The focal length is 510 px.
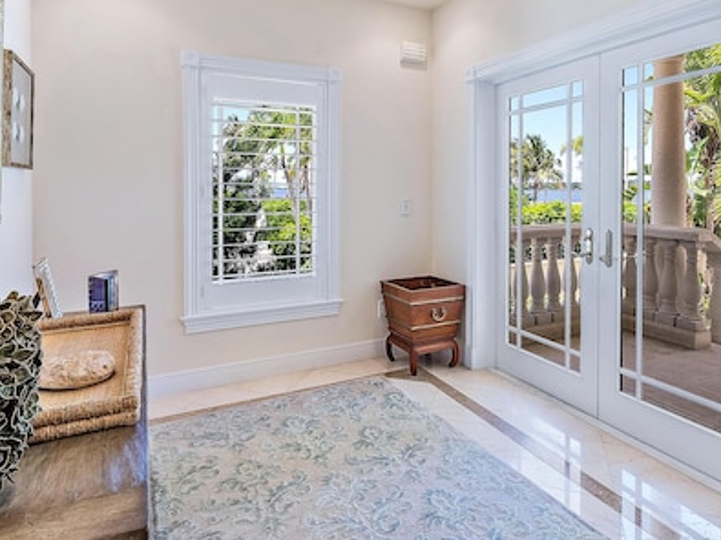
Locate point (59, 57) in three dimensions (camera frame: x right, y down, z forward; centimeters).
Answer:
(-167, -119, 284)

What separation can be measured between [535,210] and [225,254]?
6.67 feet

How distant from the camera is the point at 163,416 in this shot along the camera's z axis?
10.0 ft

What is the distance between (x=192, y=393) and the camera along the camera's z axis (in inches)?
134

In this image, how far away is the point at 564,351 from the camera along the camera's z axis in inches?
122

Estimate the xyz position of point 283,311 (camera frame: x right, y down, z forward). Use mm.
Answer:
(-521, 269, 3609)

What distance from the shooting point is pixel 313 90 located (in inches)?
137

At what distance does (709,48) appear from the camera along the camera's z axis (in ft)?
6.89

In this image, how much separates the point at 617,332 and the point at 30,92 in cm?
321

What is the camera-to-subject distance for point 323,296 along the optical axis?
373 centimetres

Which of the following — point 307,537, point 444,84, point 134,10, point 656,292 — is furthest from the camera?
point 444,84

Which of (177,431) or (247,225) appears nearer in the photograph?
(177,431)

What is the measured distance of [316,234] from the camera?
363 cm

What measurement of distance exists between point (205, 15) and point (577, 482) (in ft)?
10.8

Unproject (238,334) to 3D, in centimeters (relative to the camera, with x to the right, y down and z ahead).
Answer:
(-81, 42, 352)

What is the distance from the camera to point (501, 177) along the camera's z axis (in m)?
3.48

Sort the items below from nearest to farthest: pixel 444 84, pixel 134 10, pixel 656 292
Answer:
pixel 656 292 < pixel 134 10 < pixel 444 84

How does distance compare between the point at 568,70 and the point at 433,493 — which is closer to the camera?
the point at 433,493

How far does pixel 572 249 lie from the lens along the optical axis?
2972mm

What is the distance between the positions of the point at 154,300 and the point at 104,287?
0.85m

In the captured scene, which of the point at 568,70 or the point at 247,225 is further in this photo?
the point at 247,225

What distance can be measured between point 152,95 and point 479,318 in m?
2.58

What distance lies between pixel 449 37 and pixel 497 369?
2437mm
